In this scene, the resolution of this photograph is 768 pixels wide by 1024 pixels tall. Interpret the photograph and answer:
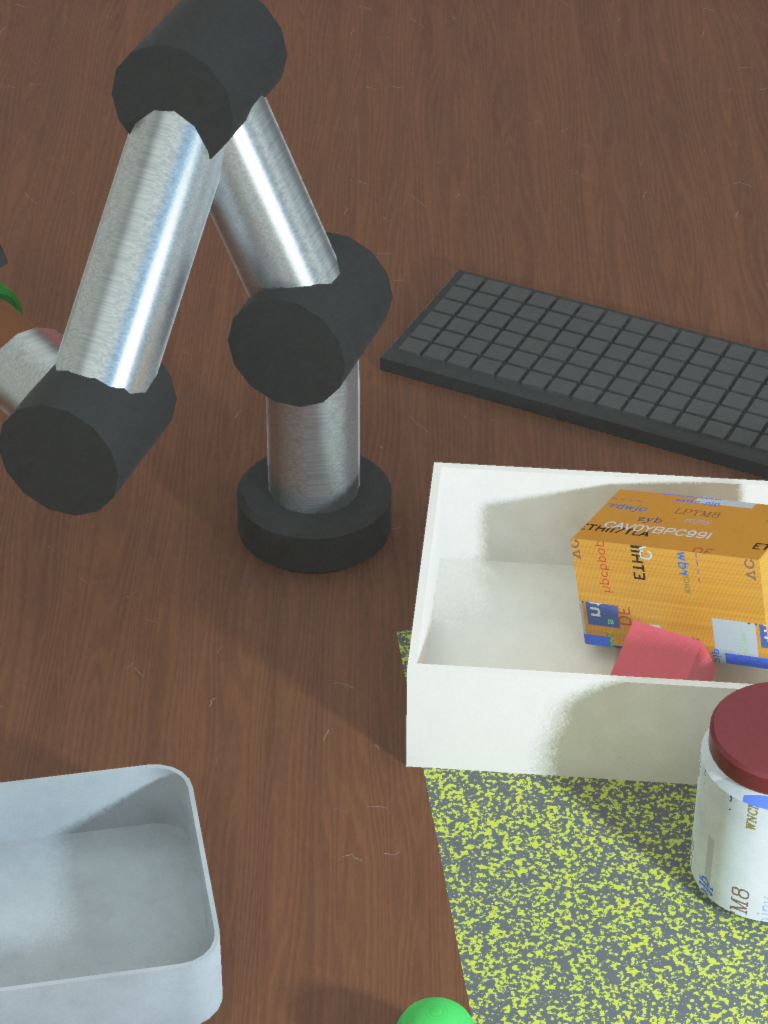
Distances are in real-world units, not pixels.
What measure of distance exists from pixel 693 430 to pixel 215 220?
390mm

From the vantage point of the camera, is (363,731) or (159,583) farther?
(159,583)

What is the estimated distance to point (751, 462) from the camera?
179.0 cm

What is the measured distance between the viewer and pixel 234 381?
1884mm

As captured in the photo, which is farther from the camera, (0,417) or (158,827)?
(0,417)

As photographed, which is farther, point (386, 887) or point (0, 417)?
point (0, 417)

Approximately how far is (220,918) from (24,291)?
0.66 meters

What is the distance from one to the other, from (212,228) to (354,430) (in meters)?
0.42

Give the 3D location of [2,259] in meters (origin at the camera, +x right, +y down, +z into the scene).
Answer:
(-0.245, -0.162, 1.721)

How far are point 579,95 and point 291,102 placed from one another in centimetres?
23.9

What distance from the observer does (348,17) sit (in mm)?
2333

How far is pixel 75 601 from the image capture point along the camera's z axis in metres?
1.69

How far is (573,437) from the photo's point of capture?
6.008 ft

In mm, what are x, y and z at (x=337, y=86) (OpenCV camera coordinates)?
(-39, -355, 2232)

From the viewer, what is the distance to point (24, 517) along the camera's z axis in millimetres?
1758

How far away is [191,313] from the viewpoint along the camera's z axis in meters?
1.95

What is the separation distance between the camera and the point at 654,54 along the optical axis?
2.28 metres

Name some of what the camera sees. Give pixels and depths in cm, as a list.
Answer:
- keyboard (592,369): 187.3 cm
